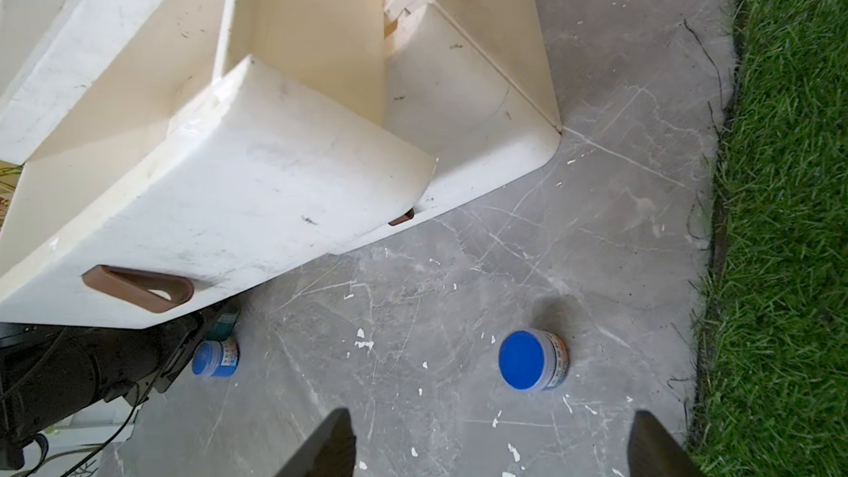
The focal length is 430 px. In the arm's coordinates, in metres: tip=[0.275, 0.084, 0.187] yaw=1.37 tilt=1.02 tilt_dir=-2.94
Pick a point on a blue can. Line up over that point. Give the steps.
Blue can: at (215, 358)
Going straight down, the gripper lands at: (653, 416)
Error right in the image ≈ -0.418 m
Error up in the image ≈ 0.040 m
Image right, in the arm's axes = (cos(yaw), sin(yaw)) = (cos(1.37), sin(1.37)) = (0.199, 0.980)
Image up, in the arm's axes = (-sin(yaw), cos(yaw)) = (-0.980, 0.199)
Move = error right · image right + error up · image up = -0.418 · (0.199, 0.980) + 0.040 · (-0.980, 0.199) = (-0.122, -0.402) m
Goal = tip + move = (0.275, 0.084) + (-0.122, -0.402) = (0.153, -0.318) m
Distance to move = √((-0.122)² + (-0.402)²) = 0.420 m
Lined up before the move (within 0.02 m)? 0.420 ≥ 0.02, so no
